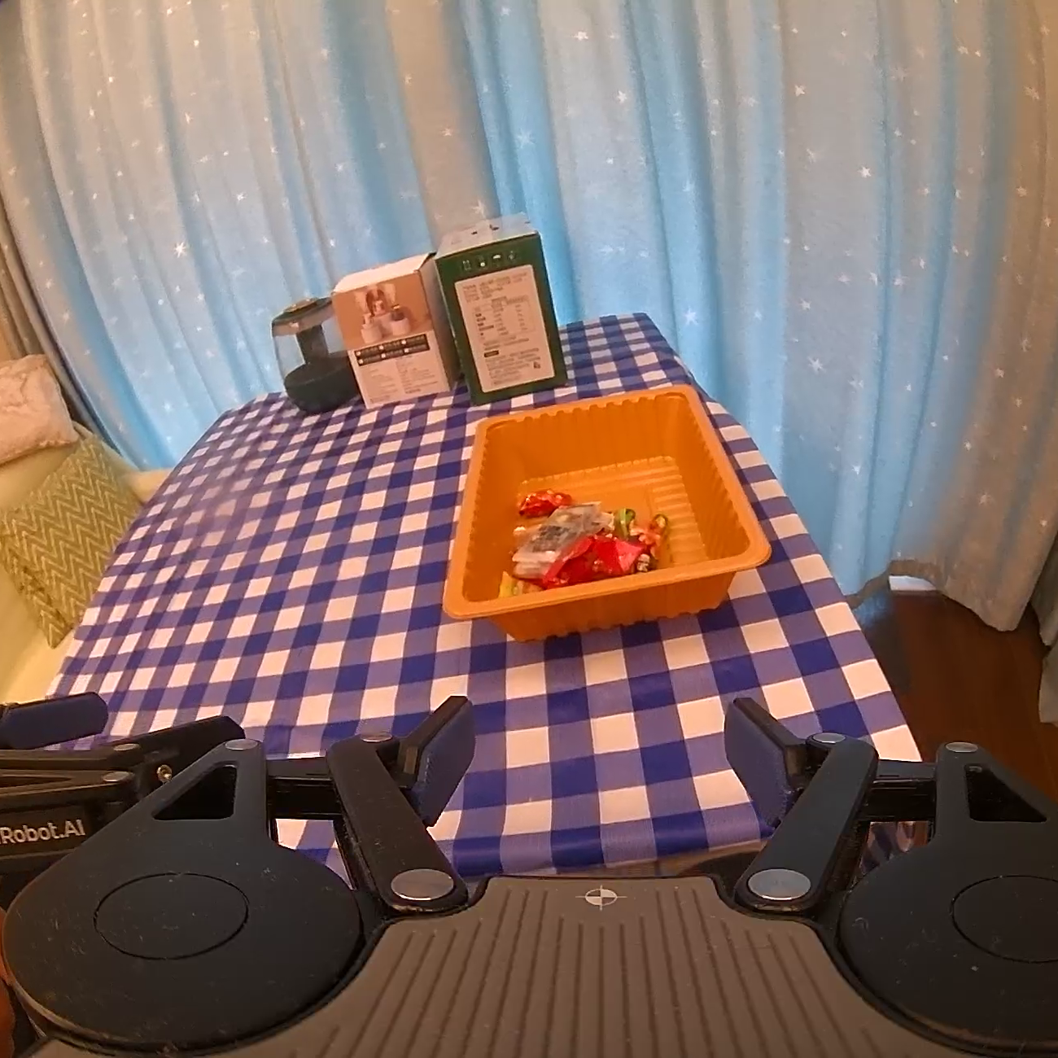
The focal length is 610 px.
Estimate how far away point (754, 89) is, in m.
0.699
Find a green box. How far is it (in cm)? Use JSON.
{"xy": [490, 266], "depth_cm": 65.2}
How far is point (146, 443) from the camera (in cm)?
135.9
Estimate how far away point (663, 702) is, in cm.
38.9
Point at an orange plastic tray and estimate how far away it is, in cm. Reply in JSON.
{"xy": [644, 449], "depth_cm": 60.2}
